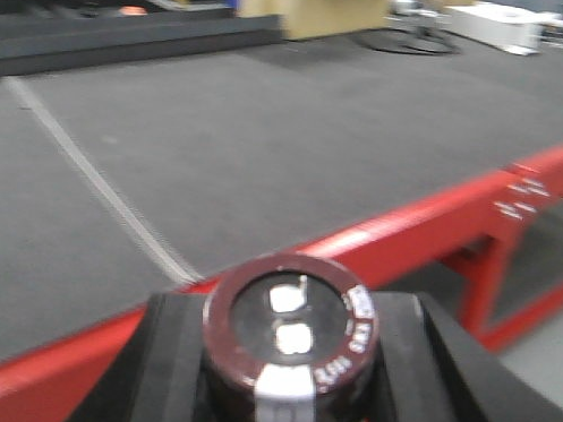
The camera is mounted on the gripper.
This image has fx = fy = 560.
From point <229, 66> to the capacitor at <291, 325> it is 1.40 metres.
The distance of point <374, 19> from point <241, 267> is about 1.73 metres.
Point <13, 231> has a depth from the camera of 0.73 metres.
Checking point <374, 19> against the capacitor at <291, 325>, the one with less depth is the capacitor at <291, 325>.
In this image, the depth of point <238, 328> is roughly 0.09 metres.
